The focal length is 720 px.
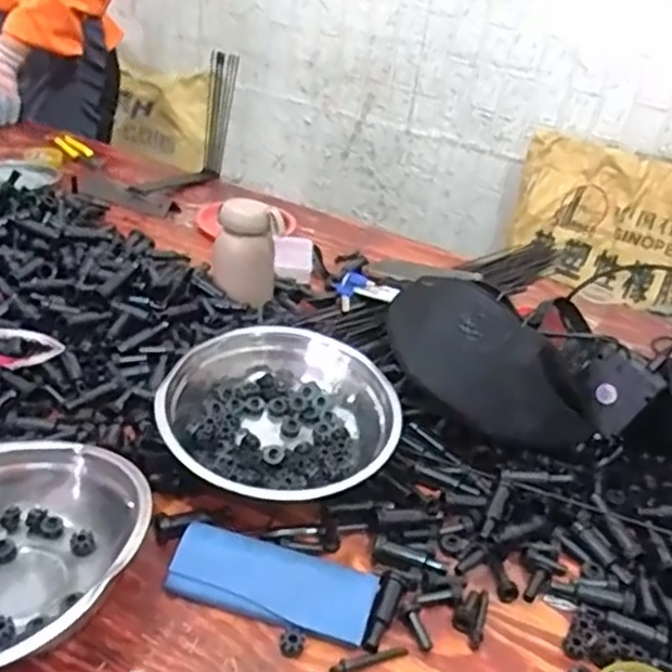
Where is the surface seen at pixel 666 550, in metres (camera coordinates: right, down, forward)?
(0.292, 0.189, 0.635)

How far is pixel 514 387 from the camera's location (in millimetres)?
719

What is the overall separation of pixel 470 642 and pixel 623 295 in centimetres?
130.7

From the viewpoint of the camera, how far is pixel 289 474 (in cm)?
65.7

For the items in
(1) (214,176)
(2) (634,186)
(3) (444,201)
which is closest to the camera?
(1) (214,176)

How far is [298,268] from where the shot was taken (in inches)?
41.84

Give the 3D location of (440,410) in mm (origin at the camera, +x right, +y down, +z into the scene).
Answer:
(113, 80, 772)

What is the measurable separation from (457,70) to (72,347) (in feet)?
4.776

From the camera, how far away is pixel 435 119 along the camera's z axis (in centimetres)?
199.8

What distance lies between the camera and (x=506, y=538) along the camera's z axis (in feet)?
2.075

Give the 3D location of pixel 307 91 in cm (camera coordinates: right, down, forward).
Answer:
(-8.5, -72.1, 211.7)

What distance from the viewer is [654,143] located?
1.749m

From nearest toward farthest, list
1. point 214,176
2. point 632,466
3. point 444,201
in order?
point 632,466 → point 214,176 → point 444,201

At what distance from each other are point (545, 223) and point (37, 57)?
1.226m

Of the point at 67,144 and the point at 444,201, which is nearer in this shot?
the point at 67,144

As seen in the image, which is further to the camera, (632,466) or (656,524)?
(632,466)

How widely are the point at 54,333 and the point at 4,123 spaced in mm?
923

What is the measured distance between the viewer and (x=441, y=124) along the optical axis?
1985 millimetres

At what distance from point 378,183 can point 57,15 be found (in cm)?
98.5

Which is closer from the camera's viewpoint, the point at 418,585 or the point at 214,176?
the point at 418,585

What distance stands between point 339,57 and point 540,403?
1.603 m

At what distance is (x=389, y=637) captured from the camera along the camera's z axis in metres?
0.563

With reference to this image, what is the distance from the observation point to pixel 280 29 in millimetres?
2134
